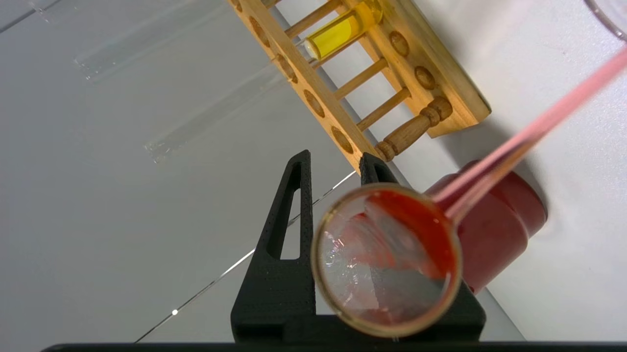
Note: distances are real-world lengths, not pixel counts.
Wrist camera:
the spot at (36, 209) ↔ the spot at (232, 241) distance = 245 mm
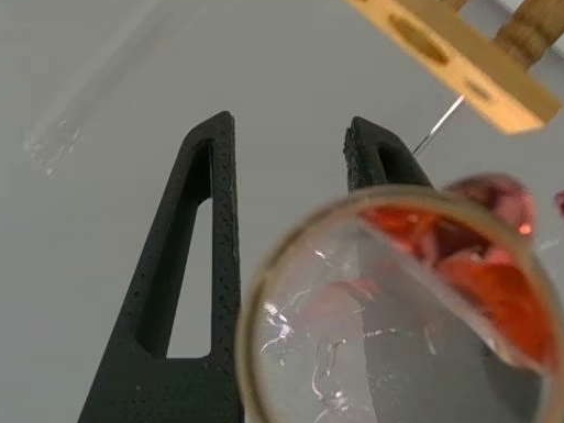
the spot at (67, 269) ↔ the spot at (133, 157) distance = 83 mm
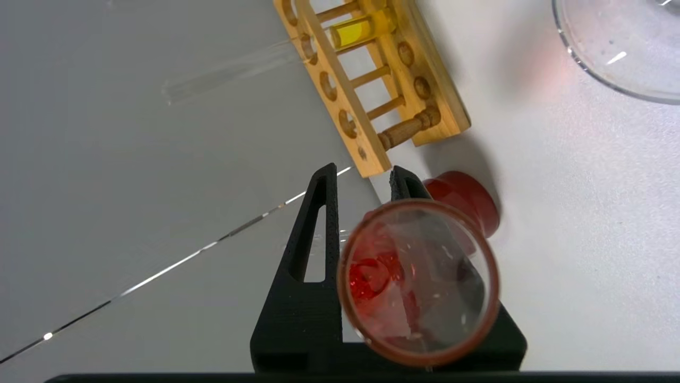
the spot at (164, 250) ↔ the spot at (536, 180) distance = 382 mm
